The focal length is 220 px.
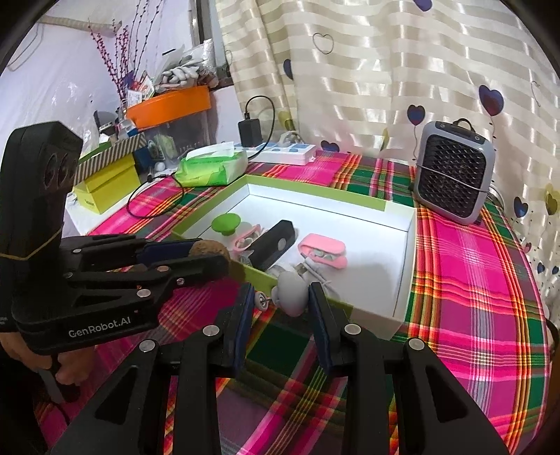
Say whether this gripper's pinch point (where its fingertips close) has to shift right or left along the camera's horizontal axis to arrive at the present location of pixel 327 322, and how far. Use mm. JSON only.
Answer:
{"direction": "right", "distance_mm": 19}

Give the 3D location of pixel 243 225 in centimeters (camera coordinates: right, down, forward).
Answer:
(-4.6, -1.1, 27.2)

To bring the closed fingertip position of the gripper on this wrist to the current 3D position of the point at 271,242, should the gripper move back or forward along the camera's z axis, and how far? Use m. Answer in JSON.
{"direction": "forward", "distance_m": 0.075}

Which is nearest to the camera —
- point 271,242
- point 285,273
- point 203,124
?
point 285,273

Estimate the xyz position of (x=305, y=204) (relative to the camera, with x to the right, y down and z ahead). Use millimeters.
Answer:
(36, -40, 289)

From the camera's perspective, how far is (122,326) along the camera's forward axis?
0.070 m

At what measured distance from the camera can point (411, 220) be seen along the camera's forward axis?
217mm

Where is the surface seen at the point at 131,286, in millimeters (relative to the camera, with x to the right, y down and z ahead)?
(-77, 27, 91)

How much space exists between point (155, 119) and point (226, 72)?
0.261m

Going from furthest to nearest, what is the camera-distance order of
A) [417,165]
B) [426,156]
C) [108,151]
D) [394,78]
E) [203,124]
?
[203,124], [108,151], [394,78], [417,165], [426,156]

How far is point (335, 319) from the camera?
87 millimetres

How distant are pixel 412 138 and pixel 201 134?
57.6 centimetres

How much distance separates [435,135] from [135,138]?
0.605 meters

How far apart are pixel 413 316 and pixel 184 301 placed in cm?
21.2

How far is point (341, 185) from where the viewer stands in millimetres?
342

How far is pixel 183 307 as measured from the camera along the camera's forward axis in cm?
18.4

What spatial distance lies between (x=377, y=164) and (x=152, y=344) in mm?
474

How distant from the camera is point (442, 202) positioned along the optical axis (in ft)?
0.781

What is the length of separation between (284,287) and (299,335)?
0.069 m

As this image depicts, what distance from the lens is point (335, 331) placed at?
7.7 cm

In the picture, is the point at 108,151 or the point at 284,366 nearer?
the point at 284,366

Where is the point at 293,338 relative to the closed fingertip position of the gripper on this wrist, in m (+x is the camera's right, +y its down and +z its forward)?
(0.010, 0.044, 0.024)

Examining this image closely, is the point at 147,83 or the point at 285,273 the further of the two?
the point at 147,83

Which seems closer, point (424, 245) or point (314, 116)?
point (424, 245)

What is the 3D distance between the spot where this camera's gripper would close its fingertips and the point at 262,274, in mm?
38

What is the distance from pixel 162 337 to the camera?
15.7 cm

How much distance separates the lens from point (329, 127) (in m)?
0.444
